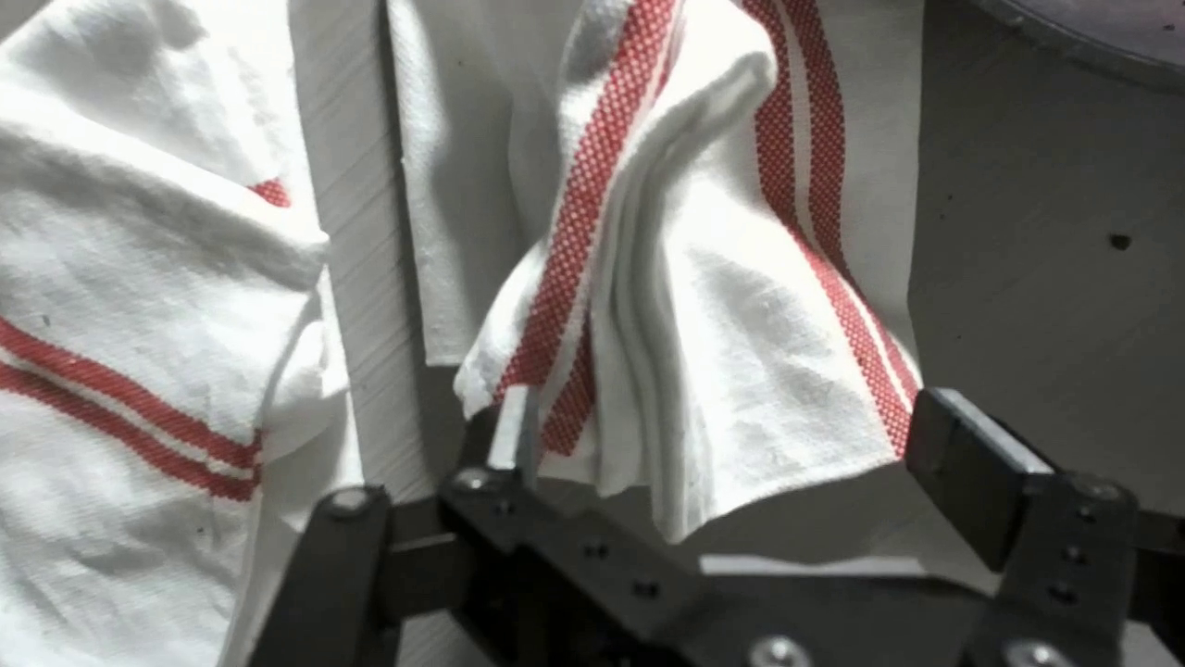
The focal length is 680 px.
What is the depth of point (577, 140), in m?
0.15
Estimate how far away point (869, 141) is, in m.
0.20
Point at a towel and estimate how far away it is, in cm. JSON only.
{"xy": [664, 112], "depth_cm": 15.2}
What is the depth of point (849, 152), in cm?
20.4
